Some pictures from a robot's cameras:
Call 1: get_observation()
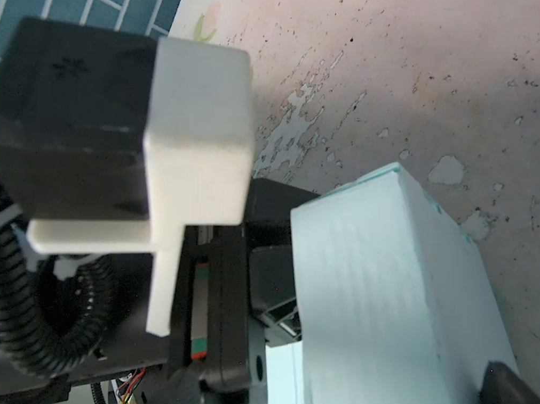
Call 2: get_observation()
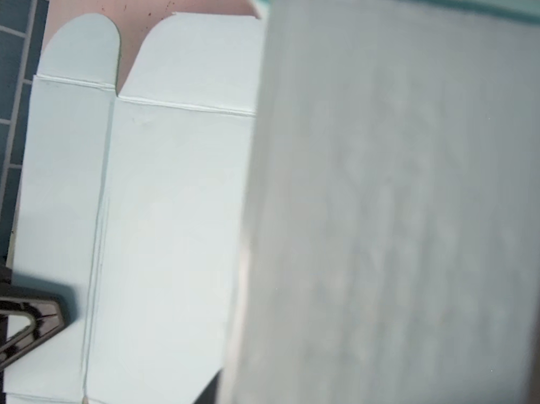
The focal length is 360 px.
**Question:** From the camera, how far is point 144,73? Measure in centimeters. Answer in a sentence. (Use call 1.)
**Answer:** Point 144,73 sits about 7.7 centimeters away.

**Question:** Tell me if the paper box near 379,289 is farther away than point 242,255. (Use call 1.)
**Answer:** no

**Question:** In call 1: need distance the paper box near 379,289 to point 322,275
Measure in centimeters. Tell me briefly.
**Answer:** Best guess: 1.9 centimeters.

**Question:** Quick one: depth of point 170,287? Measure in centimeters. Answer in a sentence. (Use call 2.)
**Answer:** The depth is 18.0 centimeters.

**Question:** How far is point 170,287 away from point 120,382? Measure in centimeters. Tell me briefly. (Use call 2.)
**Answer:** Roughly 5.4 centimeters in a straight line.

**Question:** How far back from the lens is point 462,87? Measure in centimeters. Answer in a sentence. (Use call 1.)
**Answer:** It's roughly 20.2 centimeters from the lens.

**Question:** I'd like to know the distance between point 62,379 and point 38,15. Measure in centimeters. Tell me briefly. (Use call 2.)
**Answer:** Roughly 60.1 centimeters in a straight line.

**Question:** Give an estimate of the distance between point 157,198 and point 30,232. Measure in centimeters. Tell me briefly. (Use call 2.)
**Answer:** Best guess: 6.7 centimeters.

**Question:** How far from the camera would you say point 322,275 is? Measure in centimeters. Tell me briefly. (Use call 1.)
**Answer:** Estimated at 10.8 centimeters.

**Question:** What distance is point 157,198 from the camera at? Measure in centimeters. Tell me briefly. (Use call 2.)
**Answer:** Around 17.9 centimeters.

